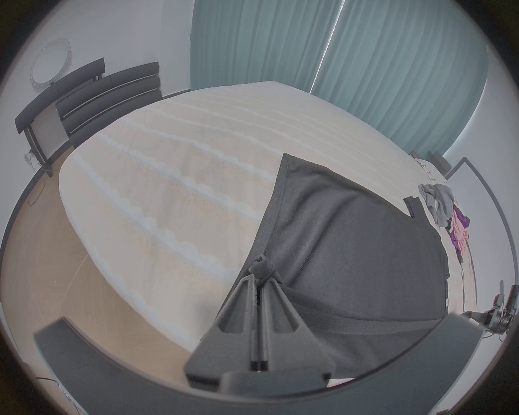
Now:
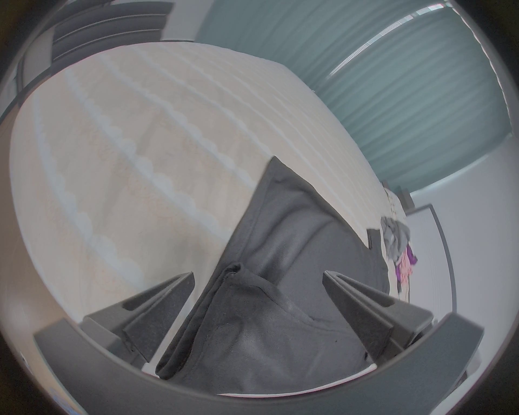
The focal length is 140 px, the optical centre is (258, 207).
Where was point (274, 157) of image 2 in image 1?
[284, 153]
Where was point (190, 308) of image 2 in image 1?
[237, 276]
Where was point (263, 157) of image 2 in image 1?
[277, 157]
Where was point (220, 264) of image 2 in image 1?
[258, 238]
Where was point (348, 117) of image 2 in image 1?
[352, 103]
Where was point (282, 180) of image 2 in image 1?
[296, 169]
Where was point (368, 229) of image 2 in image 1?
[405, 199]
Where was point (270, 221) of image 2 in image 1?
[295, 201]
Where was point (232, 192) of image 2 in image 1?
[257, 186]
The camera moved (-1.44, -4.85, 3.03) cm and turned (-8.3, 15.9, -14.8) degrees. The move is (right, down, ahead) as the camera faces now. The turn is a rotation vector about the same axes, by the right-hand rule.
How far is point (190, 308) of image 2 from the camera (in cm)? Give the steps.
Same point in image 1: (237, 276)
Lens distortion: too large to triangulate
Depth by eye: about 9.8 cm
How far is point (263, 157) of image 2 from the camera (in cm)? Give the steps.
Same point in image 1: (277, 157)
Lens distortion: small
Without the rotation = (277, 157) rotated by (8.3, -15.9, 14.8) degrees = (254, 136)
Shift in y = 136 - 157 = -21 px
Pixels from centre = 136 - 207 = -71 px
Depth = (focal length * move down - pixels from centre * move ahead) / shift = (140 * (-4.85) - (-71) * 3.03) / (-21) = (-679 - (-215.13)) / (-21) = -463.87 / (-21) = 22.1 cm
